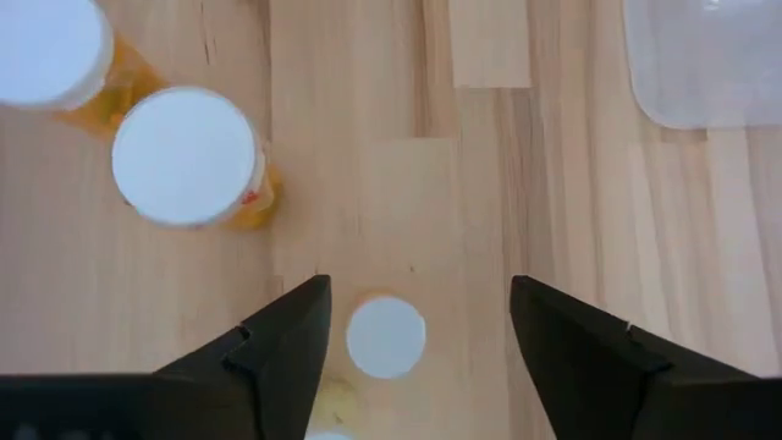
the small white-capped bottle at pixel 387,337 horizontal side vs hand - Left
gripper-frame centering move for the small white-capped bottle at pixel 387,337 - Left: 11 millimeters, then down: 26 millimeters
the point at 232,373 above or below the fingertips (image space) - Below
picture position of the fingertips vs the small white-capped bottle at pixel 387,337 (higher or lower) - Higher
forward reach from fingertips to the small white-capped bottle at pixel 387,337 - 14 millimeters
